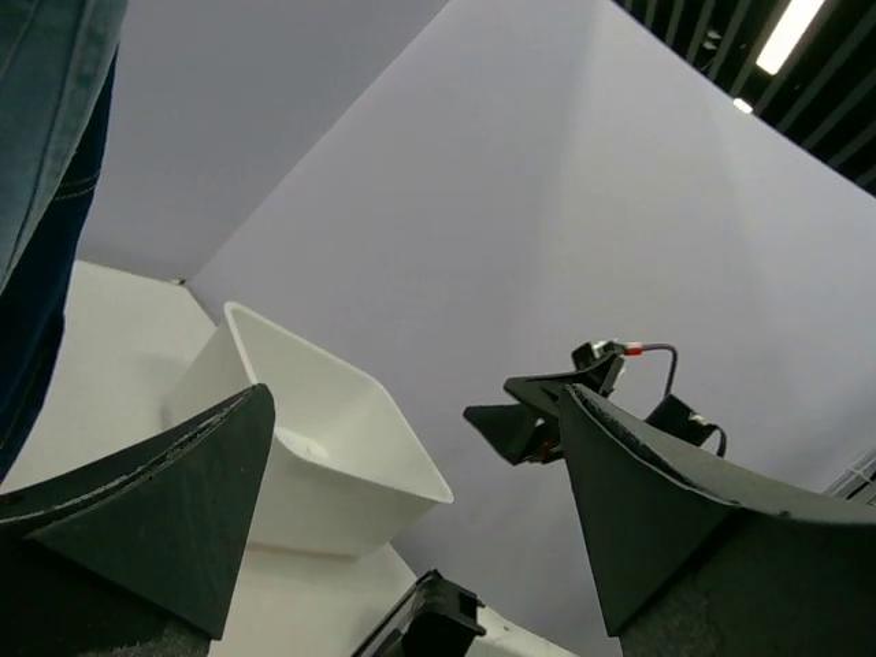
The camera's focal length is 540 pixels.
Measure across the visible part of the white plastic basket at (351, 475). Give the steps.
Actual size ≈ 36.7 cm
Opposite edges: (220, 325), (375, 549)
Size in pixels = √((375 − 220)² + (549 − 325)²) = 272 px
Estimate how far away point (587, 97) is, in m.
0.933
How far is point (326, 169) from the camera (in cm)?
106.2
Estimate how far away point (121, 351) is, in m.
0.730
